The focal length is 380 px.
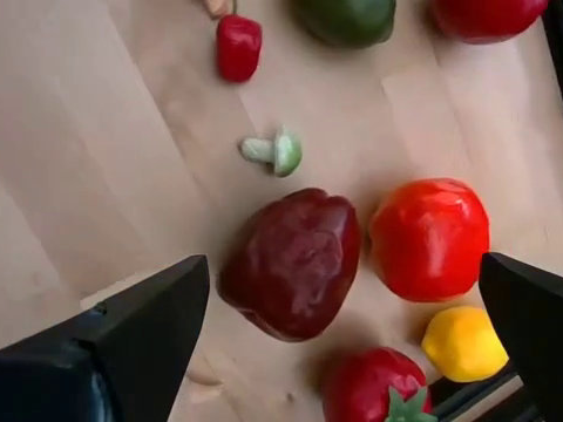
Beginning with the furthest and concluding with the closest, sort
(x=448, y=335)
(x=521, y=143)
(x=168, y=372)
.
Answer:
1. (x=521, y=143)
2. (x=448, y=335)
3. (x=168, y=372)

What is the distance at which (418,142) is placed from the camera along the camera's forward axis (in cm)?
27.3

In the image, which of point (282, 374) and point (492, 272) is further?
point (282, 374)

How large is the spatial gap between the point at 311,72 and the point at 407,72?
0.236ft

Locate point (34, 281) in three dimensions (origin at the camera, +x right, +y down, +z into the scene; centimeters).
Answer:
(-14.3, 4.1, 22.8)

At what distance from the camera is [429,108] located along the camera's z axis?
272mm

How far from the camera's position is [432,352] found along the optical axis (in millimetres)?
266

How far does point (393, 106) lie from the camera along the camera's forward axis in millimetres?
266

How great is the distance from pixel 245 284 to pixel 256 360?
0.314 ft

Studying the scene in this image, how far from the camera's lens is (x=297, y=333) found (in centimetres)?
19.4

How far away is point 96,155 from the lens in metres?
0.228

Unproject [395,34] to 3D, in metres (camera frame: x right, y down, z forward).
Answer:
(0.080, -0.123, 0.261)

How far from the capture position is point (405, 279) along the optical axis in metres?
0.229

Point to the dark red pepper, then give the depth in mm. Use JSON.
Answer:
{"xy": [289, 264], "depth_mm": 191}

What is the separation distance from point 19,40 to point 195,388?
0.758ft

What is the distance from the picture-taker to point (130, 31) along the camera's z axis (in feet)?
0.738

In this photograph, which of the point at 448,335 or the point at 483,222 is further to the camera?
the point at 448,335

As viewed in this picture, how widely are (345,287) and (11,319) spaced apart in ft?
0.633
